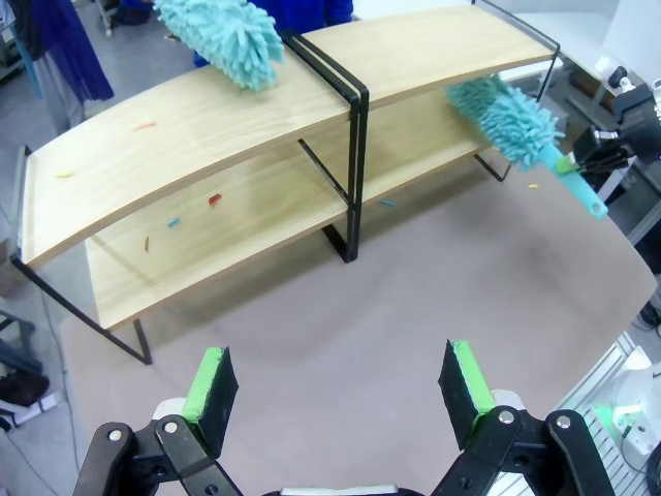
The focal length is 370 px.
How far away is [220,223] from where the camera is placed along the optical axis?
536 millimetres

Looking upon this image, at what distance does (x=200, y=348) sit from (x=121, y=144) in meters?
0.367

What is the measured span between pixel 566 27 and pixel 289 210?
1978 mm

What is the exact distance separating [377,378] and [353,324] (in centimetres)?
9.9

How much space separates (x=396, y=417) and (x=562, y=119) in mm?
2111

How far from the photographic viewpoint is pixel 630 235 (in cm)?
142.9

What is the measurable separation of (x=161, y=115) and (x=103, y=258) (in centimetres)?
25.4

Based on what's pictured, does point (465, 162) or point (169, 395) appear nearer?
point (169, 395)

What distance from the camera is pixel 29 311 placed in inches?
55.32

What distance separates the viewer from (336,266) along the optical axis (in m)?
0.678

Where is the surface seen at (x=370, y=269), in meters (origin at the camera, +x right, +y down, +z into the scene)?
(0.072, 0.028, 0.674)

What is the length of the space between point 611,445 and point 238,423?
796mm

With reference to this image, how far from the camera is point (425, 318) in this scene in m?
0.627

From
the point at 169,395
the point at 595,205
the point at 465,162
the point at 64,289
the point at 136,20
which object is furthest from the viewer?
the point at 136,20

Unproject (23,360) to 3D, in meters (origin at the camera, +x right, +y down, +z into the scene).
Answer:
(-1.329, 0.460, 1.182)

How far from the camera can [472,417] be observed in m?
0.100

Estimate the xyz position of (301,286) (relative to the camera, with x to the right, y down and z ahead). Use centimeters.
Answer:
(-5.2, 5.8, 65.8)

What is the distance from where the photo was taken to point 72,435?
3.750 ft

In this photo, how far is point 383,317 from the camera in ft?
2.062

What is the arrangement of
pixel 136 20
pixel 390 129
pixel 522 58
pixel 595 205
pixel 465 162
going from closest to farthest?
1. pixel 595 205
2. pixel 522 58
3. pixel 390 129
4. pixel 465 162
5. pixel 136 20

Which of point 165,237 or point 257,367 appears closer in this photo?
point 165,237

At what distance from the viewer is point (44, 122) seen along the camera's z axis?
86.52 inches

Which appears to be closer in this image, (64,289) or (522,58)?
(522,58)
